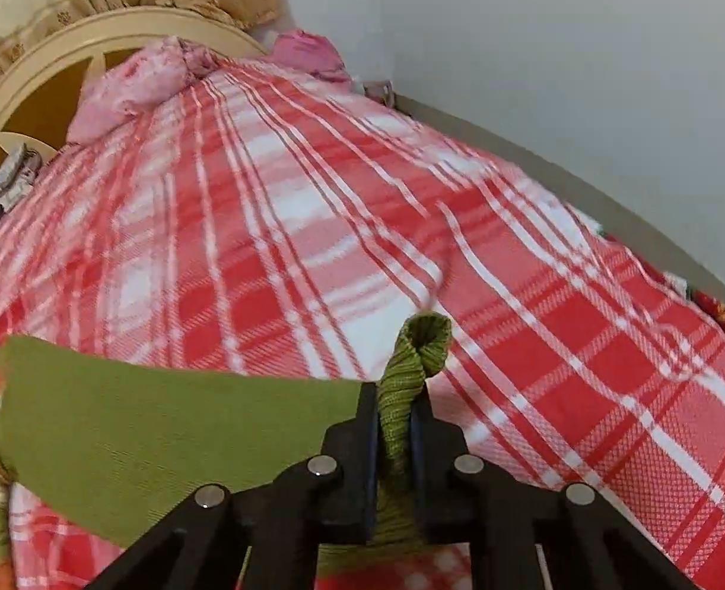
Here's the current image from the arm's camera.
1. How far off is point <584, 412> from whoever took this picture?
approx. 0.148 meters
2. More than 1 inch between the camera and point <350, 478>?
yes
